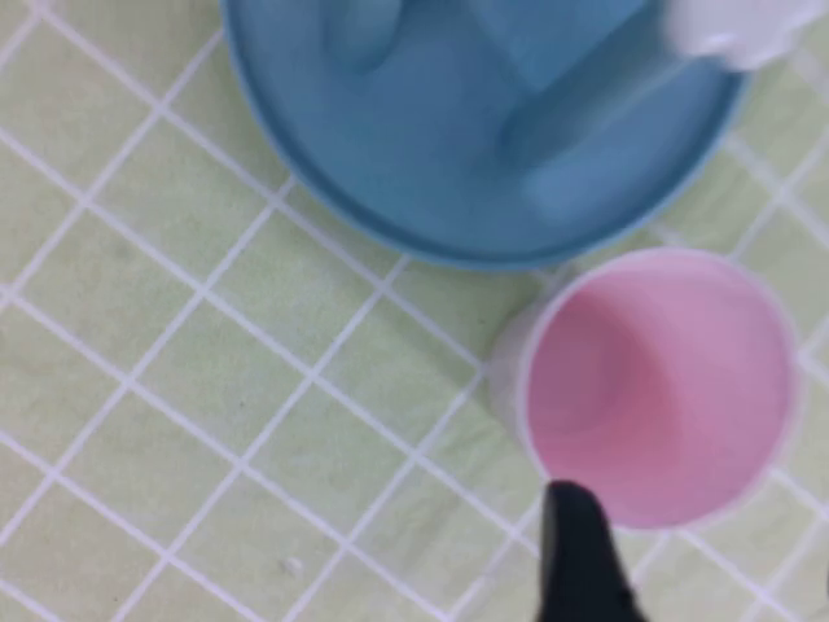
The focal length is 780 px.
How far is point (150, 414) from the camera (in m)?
0.274
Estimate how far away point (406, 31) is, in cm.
27.5
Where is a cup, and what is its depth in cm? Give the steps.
Location: (662, 388)
Edge pixels: (539, 468), (779, 307)
Apparent span = √((779 − 539)² + (468 − 307)²) = 289 px
Real span ≈ 9.2 cm
Distance from the camera = focal length × real span / apparent span = 780 × 9.2 / 289 = 24.8 cm
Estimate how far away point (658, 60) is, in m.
0.175
